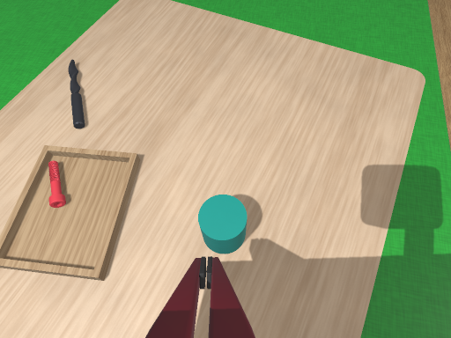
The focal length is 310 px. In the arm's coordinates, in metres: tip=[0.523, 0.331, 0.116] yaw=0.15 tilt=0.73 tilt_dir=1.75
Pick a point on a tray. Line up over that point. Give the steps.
Tray: pixel (75, 224)
Going straight down, the gripper lands at: (216, 289)
Gap right in the picture: about -0.116 m
Gap up in the picture: about 0.055 m
Picture right, in the arm's axes = (cos(yaw), sin(yaw)) = (cos(0.15), sin(0.15)) = (0.989, 0.149)
Picture up, in the arm's axes = (-sin(yaw), cos(yaw)) = (-0.149, 0.989)
Move = gap right * picture right + gap up * picture up = -0.116 * (0.989, 0.149) + 0.055 * (-0.149, 0.989) = (-0.123, 0.037) m
Target = tip + move = (0.523, 0.331) + (-0.123, 0.037) = (0.400, 0.368) m
Distance to move = sqrt((-0.123)^2 + 0.037^2) = 0.128 m
Lined up already (within 0.02 m)? 0.128 >= 0.02, so no
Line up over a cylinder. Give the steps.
Cylinder: pixel (223, 224)
Going straight down, the gripper lands at: (216, 289)
Gap right in the picture: about 0.007 m
Gap up in the picture: about 0.038 m
Picture right, in the arm's axes = (cos(yaw), sin(yaw)) = (cos(0.15), sin(0.15)) = (0.989, 0.149)
Picture up, in the arm's axes = (-sin(yaw), cos(yaw)) = (-0.149, 0.989)
Move = gap right * picture right + gap up * picture up = 0.007 * (0.989, 0.149) + 0.038 * (-0.149, 0.989) = (0.001, 0.039) m
Target = tip + move = (0.523, 0.331) + (0.001, 0.039) = (0.524, 0.370) m
Distance to move = sqrt(0.001^2 + 0.039^2) = 0.039 m
Lined up already (within 0.02 m)? 0.039 >= 0.02, so no
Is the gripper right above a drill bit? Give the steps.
Drill bit: pixel (76, 98)
Going straight down, the gripper lands at: (216, 289)
Gap right in the picture: about -0.140 m
Gap up in the picture: about 0.188 m
Picture right, in the arm's axes = (cos(yaw), sin(yaw)) = (cos(0.15), sin(0.15)) = (0.989, 0.149)
Picture up, in the arm's axes = (-sin(yaw), cos(yaw)) = (-0.149, 0.989)
Move = gap right * picture right + gap up * picture up = -0.140 * (0.989, 0.149) + 0.188 * (-0.149, 0.989) = (-0.166, 0.165) m
Target = tip + move = (0.523, 0.331) + (-0.166, 0.165) = (0.357, 0.496) m
Distance to move = sqrt((-0.166)^2 + 0.165^2) = 0.234 m
Lined up (within 0.02 m)? 0.234 >= 0.02, so no
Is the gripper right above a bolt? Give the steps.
Bolt: pixel (55, 186)
Going straight down, the gripper lands at: (216, 289)
Gap right in the picture: about -0.135 m
Gap up in the picture: about 0.085 m
Picture right, in the arm's axes = (cos(yaw), sin(yaw)) = (cos(0.15), sin(0.15)) = (0.989, 0.149)
Picture up, in the arm's axes = (-sin(yaw), cos(yaw)) = (-0.149, 0.989)
Move = gap right * picture right + gap up * picture up = -0.135 * (0.989, 0.149) + 0.085 * (-0.149, 0.989) = (-0.146, 0.064) m
Target = tip + move = (0.523, 0.331) + (-0.146, 0.064) = (0.377, 0.395) m
Distance to move = sqrt((-0.146)^2 + 0.064^2) = 0.159 m
Lined up (within 0.02 m)? 0.159 >= 0.02, so no
